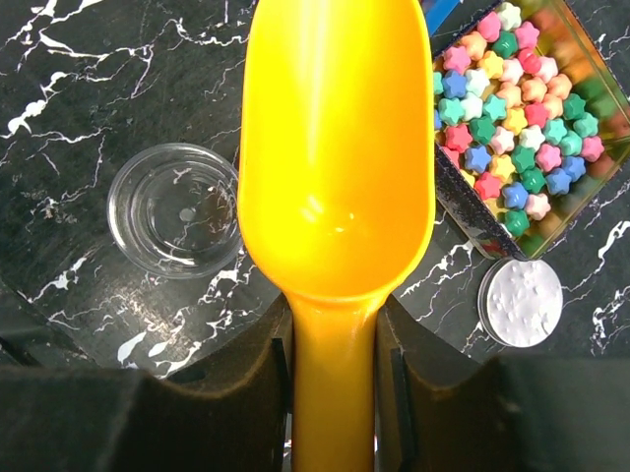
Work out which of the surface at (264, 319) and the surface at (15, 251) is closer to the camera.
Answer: surface at (264, 319)
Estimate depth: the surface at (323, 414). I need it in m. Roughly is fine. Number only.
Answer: 0.11
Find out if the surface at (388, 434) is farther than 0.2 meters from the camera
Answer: nope
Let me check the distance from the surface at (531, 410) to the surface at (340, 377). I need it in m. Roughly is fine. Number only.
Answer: 0.08
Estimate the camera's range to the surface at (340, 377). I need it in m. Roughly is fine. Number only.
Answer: 0.11
